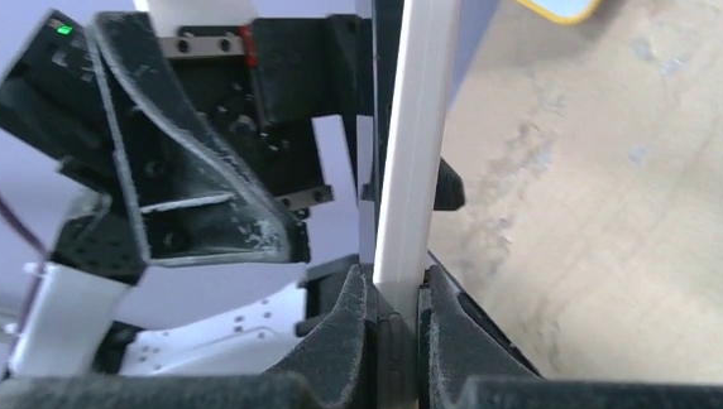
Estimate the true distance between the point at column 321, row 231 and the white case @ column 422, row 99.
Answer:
about 67.3 centimeters
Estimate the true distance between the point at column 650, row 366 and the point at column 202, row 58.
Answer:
about 30.8 centimeters
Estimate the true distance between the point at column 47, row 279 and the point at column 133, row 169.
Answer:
about 21.3 centimeters
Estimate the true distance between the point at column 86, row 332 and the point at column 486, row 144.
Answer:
about 41.4 centimeters
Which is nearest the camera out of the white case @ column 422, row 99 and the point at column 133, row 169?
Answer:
the white case @ column 422, row 99
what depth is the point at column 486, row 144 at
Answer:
about 59.2 centimeters
